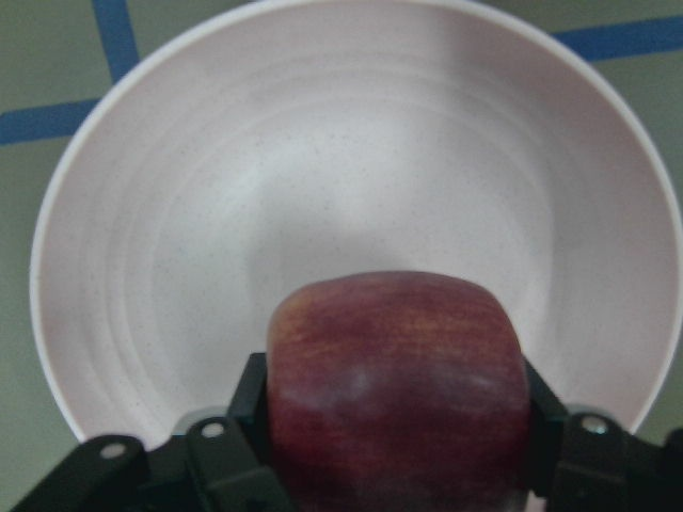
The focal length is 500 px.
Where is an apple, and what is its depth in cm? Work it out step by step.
Position in the image: (399, 388)
Endpoints: (267, 391), (528, 391)
Apparent size = 528 - 267 = 261 px
Physical size: about 6.3 cm
Depth = focal length * physical size / apparent size = 500 * 6.3 / 261 = 12.1 cm
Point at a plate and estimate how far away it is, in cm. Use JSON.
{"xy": [300, 143], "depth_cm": 15.3}
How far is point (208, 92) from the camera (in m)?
0.137
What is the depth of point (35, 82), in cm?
14.9
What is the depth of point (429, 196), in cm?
16.0
